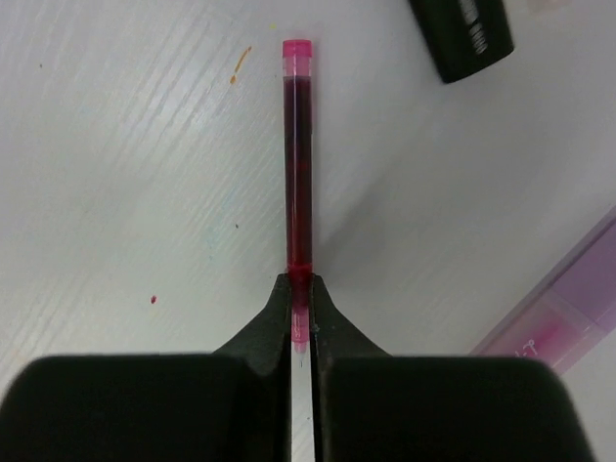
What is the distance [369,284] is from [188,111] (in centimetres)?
9.3

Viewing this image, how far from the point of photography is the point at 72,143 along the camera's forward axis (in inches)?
5.34

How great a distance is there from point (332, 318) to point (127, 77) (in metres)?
0.105

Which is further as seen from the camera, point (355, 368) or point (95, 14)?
point (95, 14)

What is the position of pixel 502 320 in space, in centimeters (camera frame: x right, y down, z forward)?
(8.0, 3.7, 15.7)

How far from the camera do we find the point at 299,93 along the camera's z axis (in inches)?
4.86

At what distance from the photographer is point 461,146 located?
135mm

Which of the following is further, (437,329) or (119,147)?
(437,329)

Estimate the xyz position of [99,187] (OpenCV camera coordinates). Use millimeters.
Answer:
(-78, -16, 141)

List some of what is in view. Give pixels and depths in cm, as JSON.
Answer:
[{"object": "pink-red pen", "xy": [299, 153], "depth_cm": 13.0}]

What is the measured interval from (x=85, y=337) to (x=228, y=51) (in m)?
0.131

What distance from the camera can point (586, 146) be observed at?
0.134m

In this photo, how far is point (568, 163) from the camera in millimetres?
136

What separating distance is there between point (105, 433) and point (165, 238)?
0.123 meters

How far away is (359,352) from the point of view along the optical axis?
0.078m

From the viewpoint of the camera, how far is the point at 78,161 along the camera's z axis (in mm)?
138

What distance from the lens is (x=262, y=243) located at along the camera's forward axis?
0.147 m
